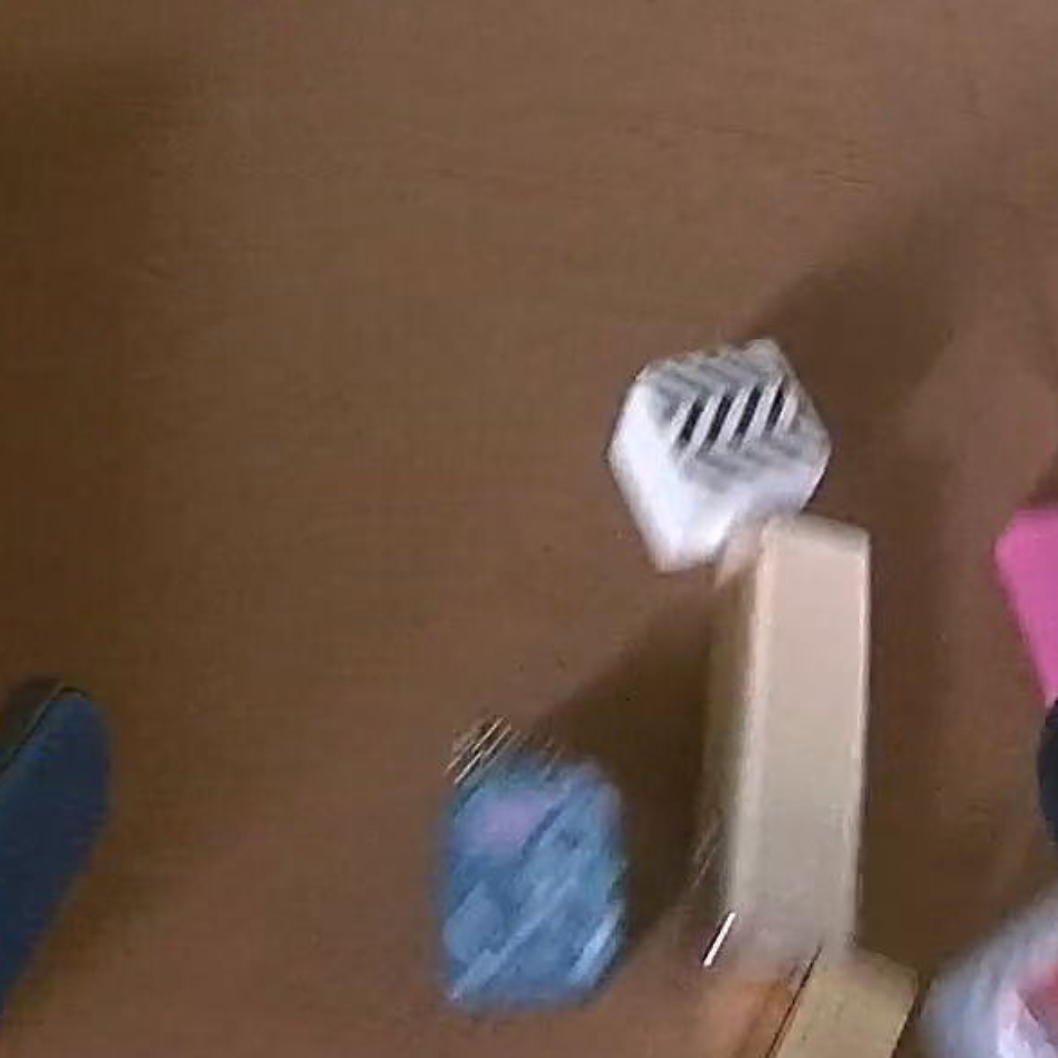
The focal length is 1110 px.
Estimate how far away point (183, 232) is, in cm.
29.2
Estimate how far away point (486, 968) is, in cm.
18.6
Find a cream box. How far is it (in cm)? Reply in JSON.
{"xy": [797, 732], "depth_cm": 22.4}
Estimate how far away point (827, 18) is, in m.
0.406
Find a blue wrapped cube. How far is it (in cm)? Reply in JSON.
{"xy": [531, 880], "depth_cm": 19.6}
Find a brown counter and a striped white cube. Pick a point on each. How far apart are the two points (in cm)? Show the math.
Brown counter: at (260, 154), depth ≈ 31.4 cm
Striped white cube: at (721, 446), depth ≈ 25.3 cm
Offset in the image plane ≈ 15.1 cm
Depth offset = 31.4 - 25.3 = 6.1 cm
Total distance = √(offset in the image plane² + depth offset²) = √(15.1² + 6.1²) = 16.3 cm
